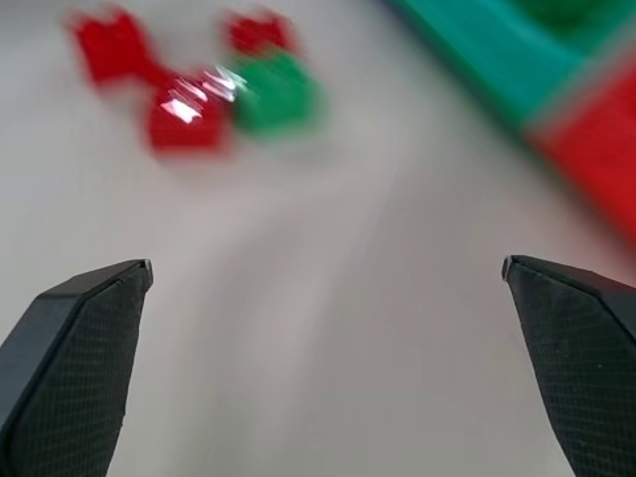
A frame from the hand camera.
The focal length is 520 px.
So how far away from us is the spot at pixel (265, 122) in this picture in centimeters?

Approximately 22.4 cm.

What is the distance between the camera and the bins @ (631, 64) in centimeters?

Approximately 17.2 cm.

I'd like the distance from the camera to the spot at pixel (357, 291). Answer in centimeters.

Approximately 17.7 cm.

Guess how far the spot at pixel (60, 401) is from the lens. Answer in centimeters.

Approximately 6.4 cm.

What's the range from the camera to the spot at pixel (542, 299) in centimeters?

Approximately 9.1 cm.

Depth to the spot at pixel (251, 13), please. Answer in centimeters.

Approximately 30.0 cm.

